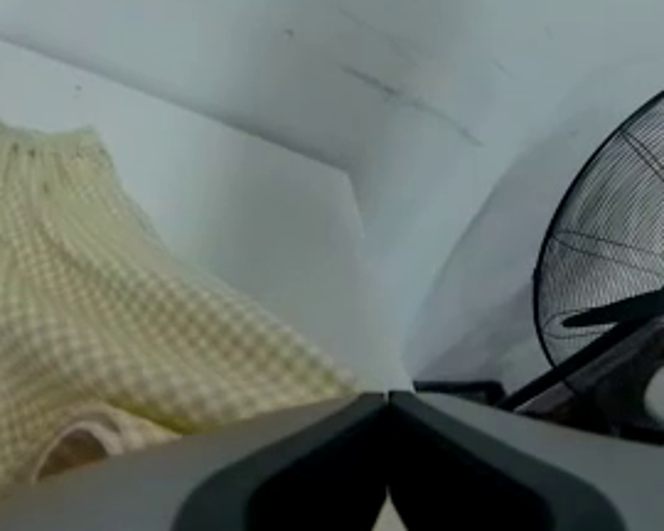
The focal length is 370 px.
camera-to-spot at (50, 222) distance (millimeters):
237
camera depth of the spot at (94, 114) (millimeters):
332
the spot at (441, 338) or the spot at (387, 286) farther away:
spot at (441, 338)
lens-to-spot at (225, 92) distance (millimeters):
424
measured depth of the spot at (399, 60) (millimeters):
429
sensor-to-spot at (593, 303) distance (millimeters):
596
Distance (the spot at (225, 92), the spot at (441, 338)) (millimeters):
887
